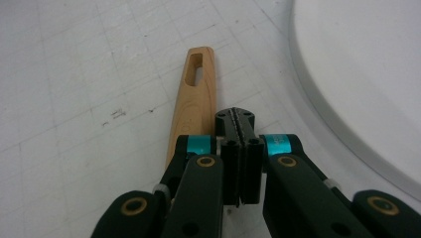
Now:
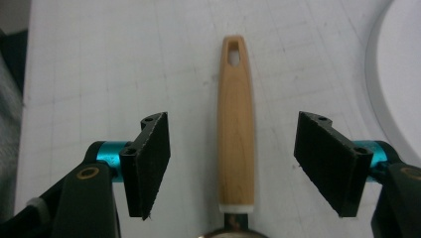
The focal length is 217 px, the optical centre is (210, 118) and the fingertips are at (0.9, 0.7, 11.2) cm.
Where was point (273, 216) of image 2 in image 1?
out of view
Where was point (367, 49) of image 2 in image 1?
[289, 37]
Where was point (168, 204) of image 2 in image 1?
out of view
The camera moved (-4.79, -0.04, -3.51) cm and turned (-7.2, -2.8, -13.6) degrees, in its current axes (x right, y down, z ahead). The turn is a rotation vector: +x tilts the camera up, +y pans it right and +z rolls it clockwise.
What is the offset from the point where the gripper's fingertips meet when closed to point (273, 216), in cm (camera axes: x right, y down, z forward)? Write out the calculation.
Match in image 1: out of view, so can't triangulate
Depth ≈ 13.0 cm
Right of the camera = (x − centre x) × depth / focal length = (273 − 210) × 13.0 / 217 = 3.8 cm
Down from the camera = (y − centre y) × depth / focal length = (216 − 118) × 13.0 / 217 = 5.9 cm
From the fingertips = (right, down, depth) − fingertips = (3.8, 5.9, 13.0) − (0.9, 0.7, 11.2) = (2.9, 5.2, 1.8) cm
Between the fingers? no
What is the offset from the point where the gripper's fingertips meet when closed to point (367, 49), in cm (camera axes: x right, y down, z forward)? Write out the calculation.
Match in image 1: (289, 37)
Lens distortion: small
Corrected for the turn = (289, 37) rotated by (7.2, 2.8, 13.6) degrees = (327, 27)
Parallax in x = 327 − 367 = -40 px
Pixels from centre = 327 − 210 = 117 px
Depth = (focal length × move right − pixels from centre × move ahead) / parallax = (217 × (-4.79) − 117 × (-3.51)) / (-40) = (-1039.43 − (-410.67)) / (-40) = -628.76 / (-40) = 15.7 cm
Right of the camera ≈ 11.6 cm
Down from the camera ≈ -5.1 cm
From the fingertips = (right, down, depth) − fingertips = (11.6, -5.1, 15.7) − (0.9, 0.7, 11.2) = (10.7, -5.8, 4.5) cm
Between the fingers? no
